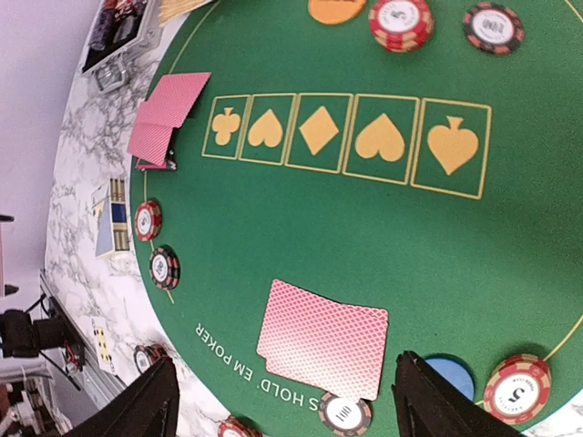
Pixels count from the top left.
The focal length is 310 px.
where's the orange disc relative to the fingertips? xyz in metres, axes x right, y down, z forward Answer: 0.035, -0.207, 0.111
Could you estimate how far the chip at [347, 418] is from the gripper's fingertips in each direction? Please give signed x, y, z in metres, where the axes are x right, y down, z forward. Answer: 0.043, 0.088, 0.090
